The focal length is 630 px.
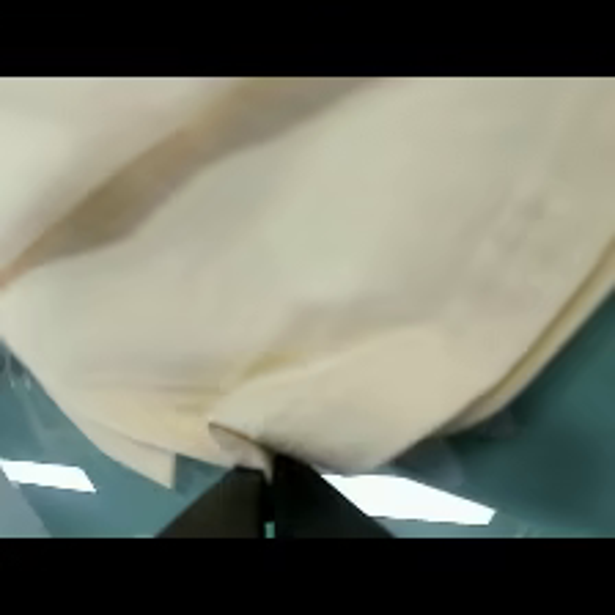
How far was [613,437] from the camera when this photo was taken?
11.0 centimetres
